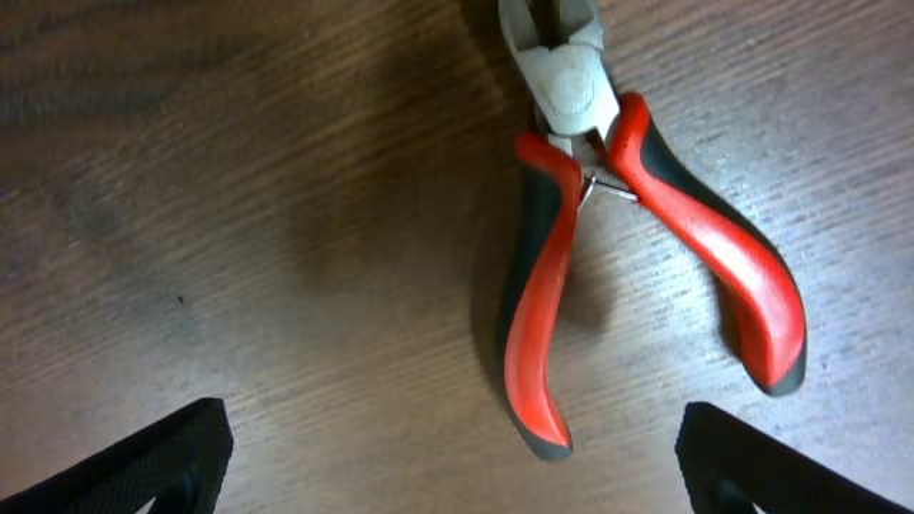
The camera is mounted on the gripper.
### Give the up/down error between the gripper's forward axis and the pliers, measured in the wrist camera view. Measure in inches. Leave out the unit. Positive means down.
-2.8

### left/right distance from the fingertips to the pliers
Measure in inches. Leave out the unit. Positive means right.
+0.7

### Along the gripper's forward direction, how far do the fingertips have left to the pliers? Measure in inches. Leave out the unit.
0.8

